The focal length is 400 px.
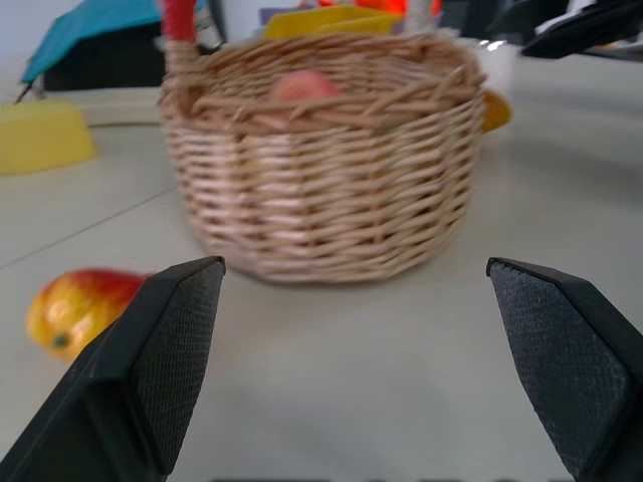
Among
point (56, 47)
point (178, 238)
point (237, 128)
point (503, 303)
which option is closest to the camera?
point (503, 303)

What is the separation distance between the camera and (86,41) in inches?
15.50

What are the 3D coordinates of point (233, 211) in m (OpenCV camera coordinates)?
(-0.046, -0.017, 0.209)

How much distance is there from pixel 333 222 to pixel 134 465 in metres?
0.15

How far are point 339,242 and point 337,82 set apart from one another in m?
0.18

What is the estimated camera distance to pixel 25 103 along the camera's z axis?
0.36 meters

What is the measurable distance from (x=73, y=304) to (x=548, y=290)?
18.0cm

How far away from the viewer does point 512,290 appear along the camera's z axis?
0.300 feet

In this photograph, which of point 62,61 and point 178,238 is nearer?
point 178,238

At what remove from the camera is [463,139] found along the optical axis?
214 millimetres

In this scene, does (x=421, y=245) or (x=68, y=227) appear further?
(x=68, y=227)

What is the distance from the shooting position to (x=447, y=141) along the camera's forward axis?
7.99 inches

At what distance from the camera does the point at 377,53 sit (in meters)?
0.31

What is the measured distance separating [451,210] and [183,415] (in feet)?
0.64

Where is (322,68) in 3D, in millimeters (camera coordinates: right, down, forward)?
(0, -144, 327)

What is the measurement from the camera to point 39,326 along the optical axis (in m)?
0.17

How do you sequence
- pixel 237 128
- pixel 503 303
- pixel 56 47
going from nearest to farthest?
pixel 503 303 → pixel 237 128 → pixel 56 47

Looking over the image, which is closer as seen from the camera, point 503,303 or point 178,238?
point 503,303

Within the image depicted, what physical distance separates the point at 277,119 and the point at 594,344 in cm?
14.7

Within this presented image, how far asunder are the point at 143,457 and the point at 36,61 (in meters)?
0.49

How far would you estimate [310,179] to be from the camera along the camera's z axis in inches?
7.42

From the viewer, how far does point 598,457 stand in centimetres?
6.2

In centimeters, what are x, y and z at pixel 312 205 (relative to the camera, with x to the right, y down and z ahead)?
(-0.5, -1.8, 19.6)
